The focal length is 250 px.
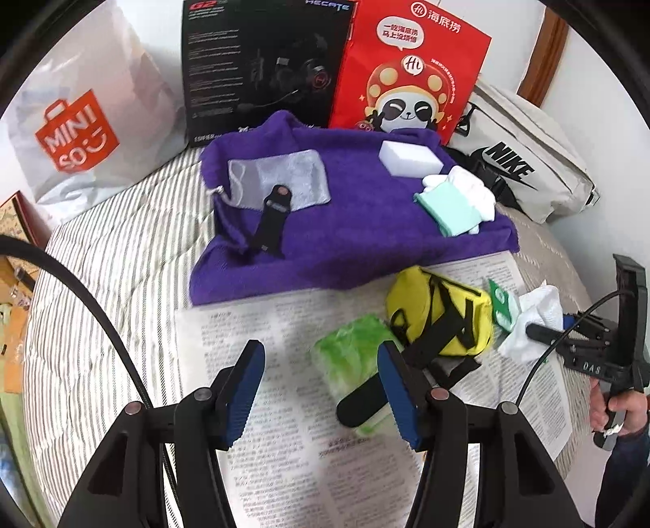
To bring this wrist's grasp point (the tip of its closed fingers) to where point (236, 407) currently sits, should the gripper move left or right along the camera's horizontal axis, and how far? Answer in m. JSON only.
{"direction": "left", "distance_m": 0.029}

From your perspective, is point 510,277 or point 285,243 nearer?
point 285,243

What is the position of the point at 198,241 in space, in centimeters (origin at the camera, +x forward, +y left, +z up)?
(21.2, 11.5, 3.7)

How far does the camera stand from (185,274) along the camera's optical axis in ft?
0.629

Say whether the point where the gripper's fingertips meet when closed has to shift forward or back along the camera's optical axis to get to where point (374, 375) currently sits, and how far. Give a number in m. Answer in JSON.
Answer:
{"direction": "forward", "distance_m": 0.019}

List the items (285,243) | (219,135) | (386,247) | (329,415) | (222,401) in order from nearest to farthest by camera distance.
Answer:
1. (222,401)
2. (329,415)
3. (386,247)
4. (285,243)
5. (219,135)

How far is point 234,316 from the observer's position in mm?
173

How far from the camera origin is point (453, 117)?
32.1cm

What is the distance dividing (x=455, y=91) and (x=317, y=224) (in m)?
0.341

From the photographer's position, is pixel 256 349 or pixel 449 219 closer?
pixel 256 349

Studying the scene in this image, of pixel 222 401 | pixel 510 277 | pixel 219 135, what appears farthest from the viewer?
pixel 219 135

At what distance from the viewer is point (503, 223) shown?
0.807ft

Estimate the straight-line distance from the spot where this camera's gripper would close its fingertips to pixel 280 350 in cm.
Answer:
4.9

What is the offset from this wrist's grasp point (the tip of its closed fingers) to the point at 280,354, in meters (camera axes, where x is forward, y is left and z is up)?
(0.037, 0.028, -0.016)

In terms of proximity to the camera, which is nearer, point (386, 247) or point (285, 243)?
point (386, 247)

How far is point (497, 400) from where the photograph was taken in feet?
0.535

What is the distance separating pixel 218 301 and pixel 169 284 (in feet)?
0.183

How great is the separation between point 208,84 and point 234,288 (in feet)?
0.889

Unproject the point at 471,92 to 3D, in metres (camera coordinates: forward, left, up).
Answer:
(0.275, -0.256, 0.324)

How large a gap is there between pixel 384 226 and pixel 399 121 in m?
0.214

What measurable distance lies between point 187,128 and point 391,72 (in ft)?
0.967

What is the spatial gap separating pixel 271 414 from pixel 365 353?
75 millimetres

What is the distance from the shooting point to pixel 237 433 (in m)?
0.070

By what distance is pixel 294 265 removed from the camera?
6.63 inches

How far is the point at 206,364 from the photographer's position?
0.153 m

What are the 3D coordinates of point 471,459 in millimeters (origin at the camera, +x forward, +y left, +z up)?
(135, -121, -143)

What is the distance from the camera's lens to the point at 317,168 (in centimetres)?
25.9
